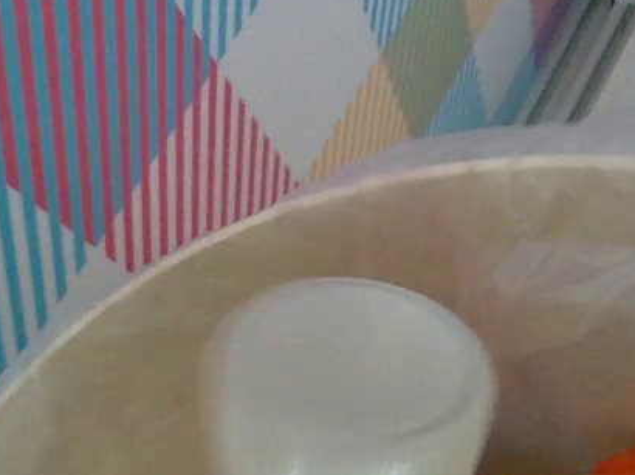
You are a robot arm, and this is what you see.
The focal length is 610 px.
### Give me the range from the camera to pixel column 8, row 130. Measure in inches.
Roughly 7.1 inches from the viewpoint.

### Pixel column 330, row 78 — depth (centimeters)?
Somewhere near 30.8 centimeters.

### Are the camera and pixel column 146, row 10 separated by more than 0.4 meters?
No

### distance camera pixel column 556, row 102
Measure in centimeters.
50.6 centimeters, roughly.

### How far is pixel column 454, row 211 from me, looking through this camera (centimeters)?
The depth is 13.2 centimeters.

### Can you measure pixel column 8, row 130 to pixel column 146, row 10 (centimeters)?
My estimate is 6.4 centimeters.

